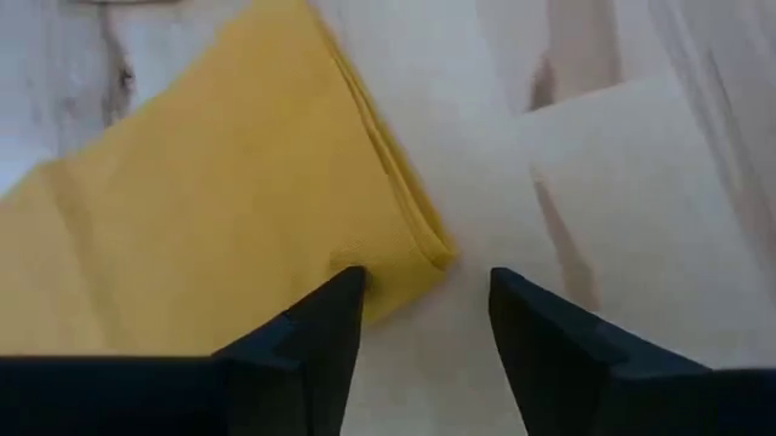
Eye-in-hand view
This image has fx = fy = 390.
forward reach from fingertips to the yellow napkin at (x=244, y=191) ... 3.5 cm.
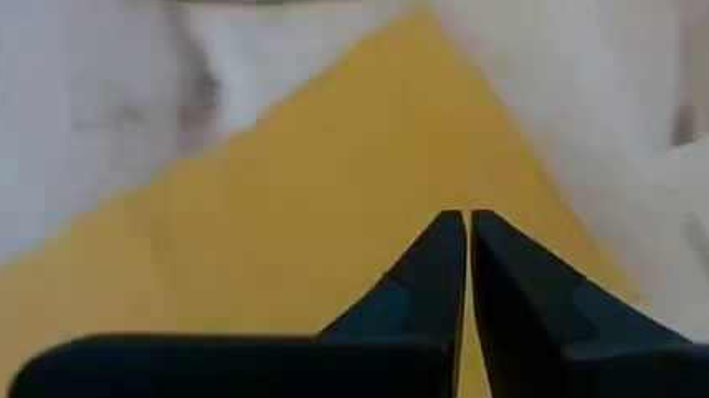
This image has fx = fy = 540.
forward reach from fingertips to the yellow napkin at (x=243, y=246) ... 6.4 cm.
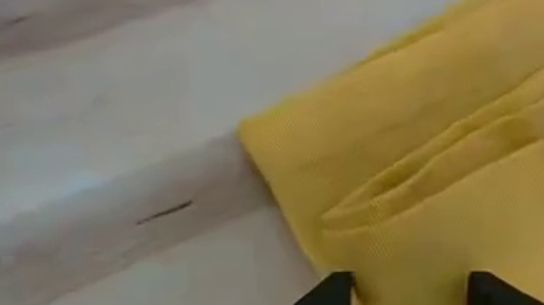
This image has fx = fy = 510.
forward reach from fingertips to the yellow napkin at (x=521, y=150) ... 2.2 cm.
